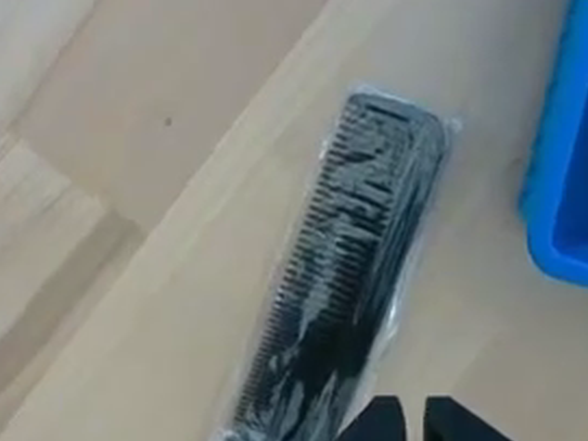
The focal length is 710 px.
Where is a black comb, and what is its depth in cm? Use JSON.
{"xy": [387, 153], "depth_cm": 19.5}
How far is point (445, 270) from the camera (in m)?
0.199
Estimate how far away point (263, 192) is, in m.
0.193
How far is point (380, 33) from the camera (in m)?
0.191
